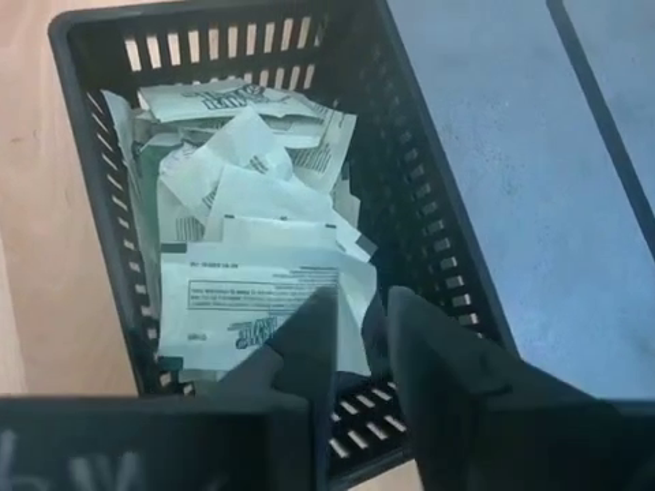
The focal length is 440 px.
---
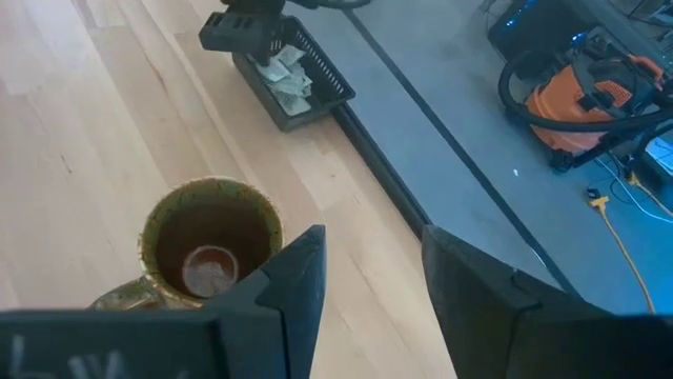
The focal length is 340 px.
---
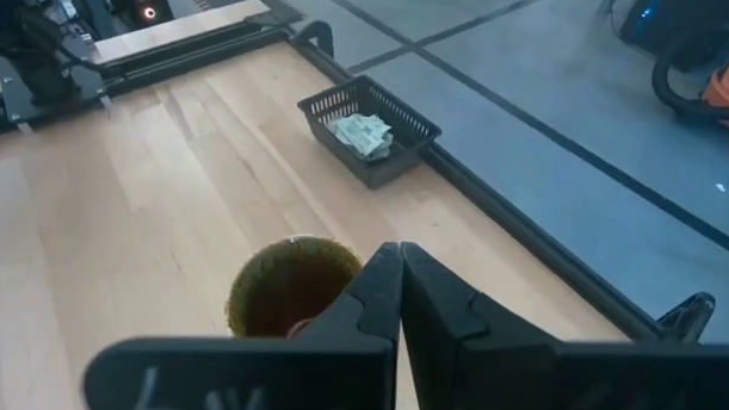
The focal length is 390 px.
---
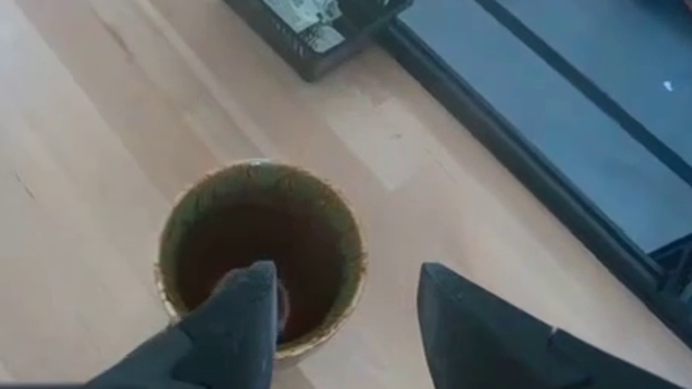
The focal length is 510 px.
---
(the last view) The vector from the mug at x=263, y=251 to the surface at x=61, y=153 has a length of 17.1 cm.
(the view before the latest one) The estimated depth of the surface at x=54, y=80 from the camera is 52.2 cm.
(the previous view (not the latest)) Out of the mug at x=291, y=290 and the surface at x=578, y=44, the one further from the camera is the surface at x=578, y=44.
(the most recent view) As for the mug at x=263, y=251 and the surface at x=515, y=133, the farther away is the surface at x=515, y=133.
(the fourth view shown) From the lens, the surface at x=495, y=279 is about 38.6 cm away.
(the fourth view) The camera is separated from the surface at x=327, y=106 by 42.2 cm.
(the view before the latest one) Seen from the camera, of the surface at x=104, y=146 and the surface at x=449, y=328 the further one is the surface at x=104, y=146.
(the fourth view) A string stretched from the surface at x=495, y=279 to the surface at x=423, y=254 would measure 5.7 cm.
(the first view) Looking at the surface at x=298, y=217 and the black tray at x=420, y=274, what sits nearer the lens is the surface at x=298, y=217.
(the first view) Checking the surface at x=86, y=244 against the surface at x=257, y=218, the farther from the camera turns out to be the surface at x=86, y=244.
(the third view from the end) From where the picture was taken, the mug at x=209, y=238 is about 32.3 cm away.
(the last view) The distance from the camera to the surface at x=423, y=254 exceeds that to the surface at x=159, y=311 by 6.6 cm.
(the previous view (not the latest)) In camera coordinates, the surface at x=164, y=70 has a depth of 61.0 cm.
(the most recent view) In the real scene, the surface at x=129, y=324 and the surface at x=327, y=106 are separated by 22.9 cm, point to point.
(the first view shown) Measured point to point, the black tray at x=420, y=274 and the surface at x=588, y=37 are 175.8 cm apart.
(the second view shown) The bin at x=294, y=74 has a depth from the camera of 44.8 cm.
